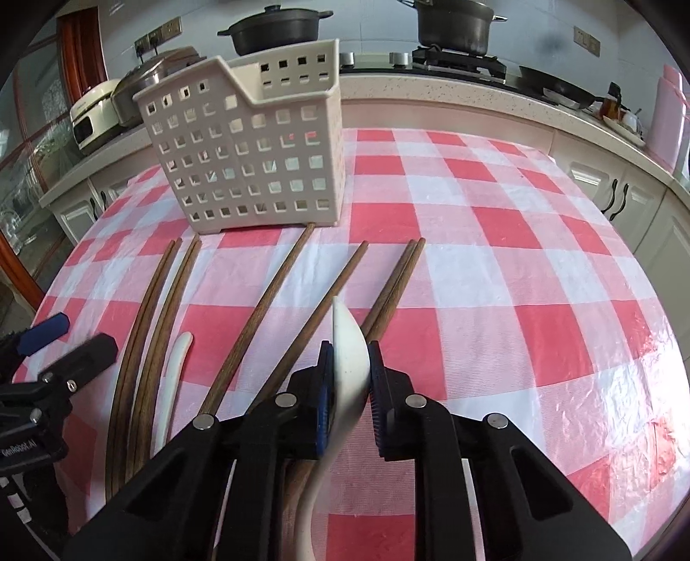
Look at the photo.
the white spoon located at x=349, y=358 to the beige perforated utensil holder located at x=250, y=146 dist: 150 mm.
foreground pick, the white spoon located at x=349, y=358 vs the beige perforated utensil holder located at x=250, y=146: The white spoon.
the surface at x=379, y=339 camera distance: 144 mm.
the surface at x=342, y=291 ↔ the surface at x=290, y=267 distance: 42 mm.
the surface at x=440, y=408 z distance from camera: 72 mm.
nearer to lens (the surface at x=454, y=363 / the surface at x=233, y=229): The surface at x=454, y=363.
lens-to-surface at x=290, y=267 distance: 184 mm.
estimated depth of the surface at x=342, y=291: 169 mm.
